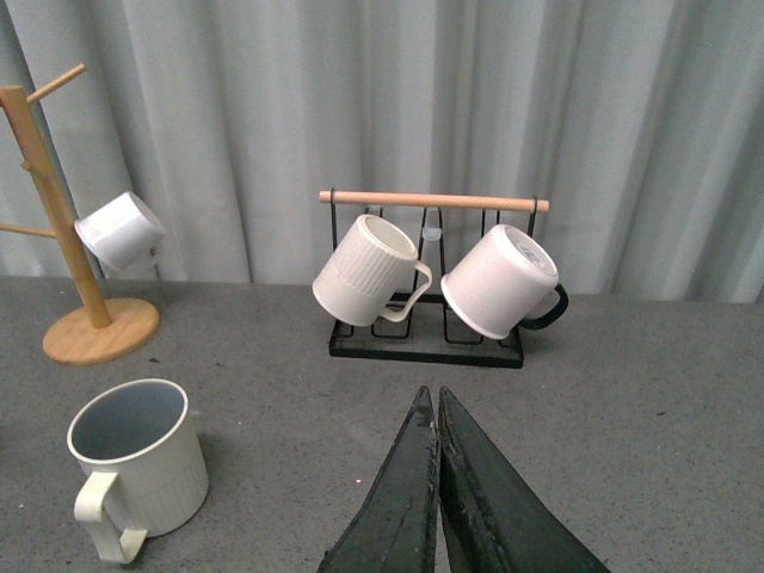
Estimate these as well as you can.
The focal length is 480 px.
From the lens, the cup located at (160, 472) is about 33 centimetres away.
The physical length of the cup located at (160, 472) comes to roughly 12 centimetres.
